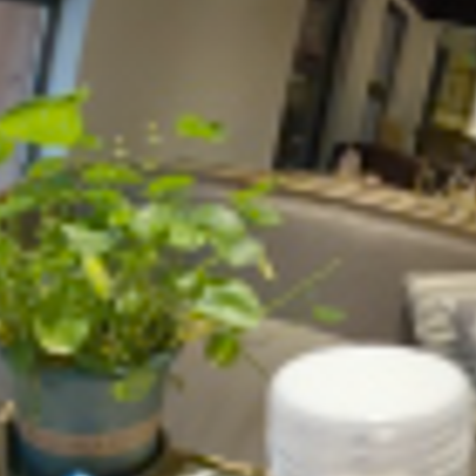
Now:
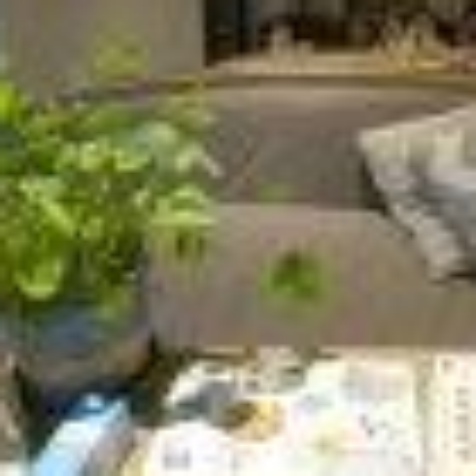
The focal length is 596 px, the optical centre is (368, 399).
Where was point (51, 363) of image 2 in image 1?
[48, 427]
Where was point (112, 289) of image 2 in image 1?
[132, 368]
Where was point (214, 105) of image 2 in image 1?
[278, 208]
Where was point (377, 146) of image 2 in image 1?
[424, 293]
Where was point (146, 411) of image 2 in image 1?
out of view
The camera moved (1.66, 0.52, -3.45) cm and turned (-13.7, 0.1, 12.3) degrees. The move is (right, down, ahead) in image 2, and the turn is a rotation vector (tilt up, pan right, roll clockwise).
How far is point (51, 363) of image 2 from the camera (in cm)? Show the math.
Match in image 1: (48, 427)
Lens distortion: too large to triangulate
Estimated depth ≈ 42.3 cm
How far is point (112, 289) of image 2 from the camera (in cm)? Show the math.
Match in image 1: (132, 368)
Lens distortion: too large to triangulate
Estimated depth ≈ 40.4 cm
